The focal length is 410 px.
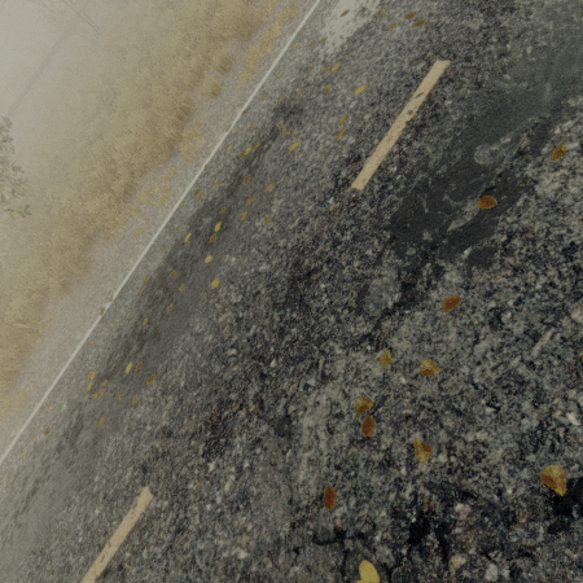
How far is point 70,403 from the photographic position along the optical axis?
19.8 ft

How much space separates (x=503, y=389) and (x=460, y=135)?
2178 millimetres

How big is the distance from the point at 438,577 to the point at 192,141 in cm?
782

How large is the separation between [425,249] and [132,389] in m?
3.76

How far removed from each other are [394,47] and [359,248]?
261cm

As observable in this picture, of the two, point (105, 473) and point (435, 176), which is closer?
point (435, 176)

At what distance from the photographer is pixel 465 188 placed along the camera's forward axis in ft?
10.4

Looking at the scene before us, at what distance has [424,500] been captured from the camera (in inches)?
93.9

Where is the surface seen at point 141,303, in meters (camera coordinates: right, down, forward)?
(-2.06, 0.18, 5.96)

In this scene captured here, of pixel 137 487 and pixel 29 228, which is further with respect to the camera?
pixel 29 228

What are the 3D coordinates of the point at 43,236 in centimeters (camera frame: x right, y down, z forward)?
(-625, -137, 1120)

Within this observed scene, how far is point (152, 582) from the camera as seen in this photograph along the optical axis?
3.47 meters

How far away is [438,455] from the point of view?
244cm

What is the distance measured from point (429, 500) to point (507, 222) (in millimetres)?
1920

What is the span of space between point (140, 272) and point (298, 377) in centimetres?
403

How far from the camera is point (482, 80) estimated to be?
3.54 metres

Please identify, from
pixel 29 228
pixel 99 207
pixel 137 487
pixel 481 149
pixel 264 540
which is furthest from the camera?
pixel 29 228

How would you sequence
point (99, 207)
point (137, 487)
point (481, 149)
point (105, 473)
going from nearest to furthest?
point (481, 149) < point (137, 487) < point (105, 473) < point (99, 207)

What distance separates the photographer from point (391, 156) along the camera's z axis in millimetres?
3857

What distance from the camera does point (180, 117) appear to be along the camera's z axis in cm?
878

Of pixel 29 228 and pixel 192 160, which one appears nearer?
pixel 192 160

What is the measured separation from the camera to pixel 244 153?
234 inches

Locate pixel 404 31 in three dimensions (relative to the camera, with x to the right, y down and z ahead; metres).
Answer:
(1.28, -2.89, 4.64)
